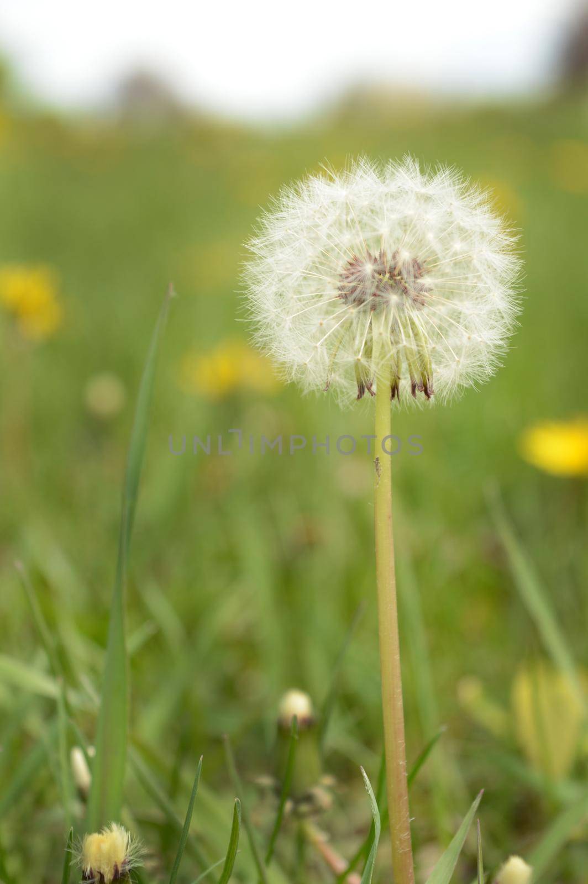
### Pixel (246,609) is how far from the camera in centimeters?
37.0

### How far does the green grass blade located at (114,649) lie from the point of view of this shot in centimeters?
20.3

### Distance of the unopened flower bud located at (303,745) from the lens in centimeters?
23.6

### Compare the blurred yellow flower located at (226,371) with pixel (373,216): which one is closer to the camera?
pixel (373,216)

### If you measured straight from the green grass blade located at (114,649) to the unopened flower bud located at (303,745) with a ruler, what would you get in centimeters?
5.0

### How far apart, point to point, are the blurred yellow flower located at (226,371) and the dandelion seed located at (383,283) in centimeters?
29.2

